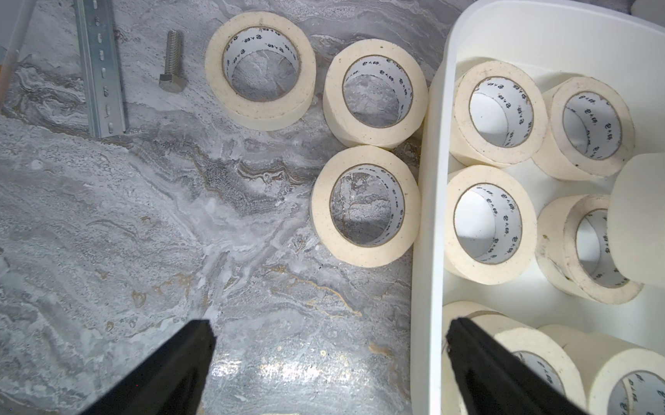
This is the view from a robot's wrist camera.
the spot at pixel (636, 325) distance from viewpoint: 33 cm.
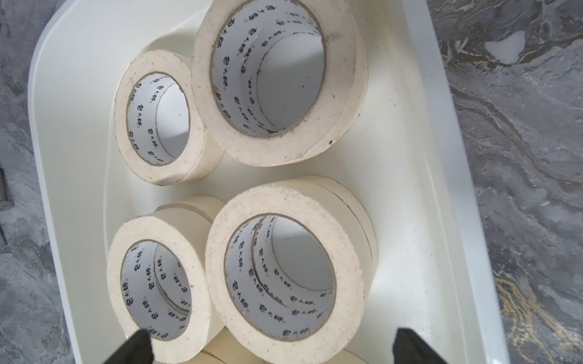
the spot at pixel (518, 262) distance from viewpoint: 21 cm.
